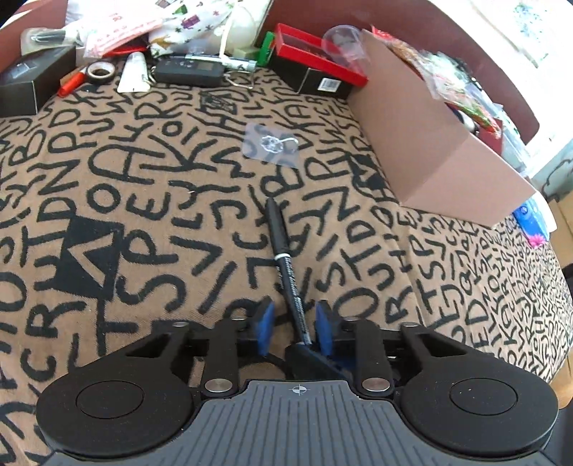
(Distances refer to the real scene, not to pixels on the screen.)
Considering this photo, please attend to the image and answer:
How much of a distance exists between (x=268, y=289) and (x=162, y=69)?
276 mm

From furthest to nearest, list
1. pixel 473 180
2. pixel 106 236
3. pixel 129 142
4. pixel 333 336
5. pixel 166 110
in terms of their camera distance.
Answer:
1. pixel 473 180
2. pixel 166 110
3. pixel 129 142
4. pixel 106 236
5. pixel 333 336

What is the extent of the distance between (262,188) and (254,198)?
14mm

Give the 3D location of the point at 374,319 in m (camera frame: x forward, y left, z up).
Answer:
(0.190, -0.058, -0.057)

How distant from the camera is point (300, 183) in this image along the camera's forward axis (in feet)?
0.78

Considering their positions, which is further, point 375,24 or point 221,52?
point 375,24

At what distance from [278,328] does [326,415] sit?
4.46 inches

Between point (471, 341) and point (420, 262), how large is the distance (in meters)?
0.10

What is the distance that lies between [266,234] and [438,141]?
0.19m

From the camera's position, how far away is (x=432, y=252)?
263mm

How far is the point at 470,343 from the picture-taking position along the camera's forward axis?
216 millimetres

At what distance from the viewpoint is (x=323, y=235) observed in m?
0.21

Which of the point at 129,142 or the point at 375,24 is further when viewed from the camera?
the point at 375,24

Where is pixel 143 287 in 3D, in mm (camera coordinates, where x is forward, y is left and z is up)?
(138, 91, -26)

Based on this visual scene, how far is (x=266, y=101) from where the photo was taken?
0.29 meters

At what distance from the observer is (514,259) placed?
0.38 meters

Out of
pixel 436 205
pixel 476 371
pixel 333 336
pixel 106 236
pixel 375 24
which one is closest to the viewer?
pixel 476 371

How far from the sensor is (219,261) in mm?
169

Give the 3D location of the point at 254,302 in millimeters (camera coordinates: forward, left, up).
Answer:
(164, 27, -38)

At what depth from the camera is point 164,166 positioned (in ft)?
0.61

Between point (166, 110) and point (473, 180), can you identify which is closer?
point (166, 110)

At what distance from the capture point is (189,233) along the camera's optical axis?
169 mm

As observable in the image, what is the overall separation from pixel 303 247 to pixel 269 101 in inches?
7.79
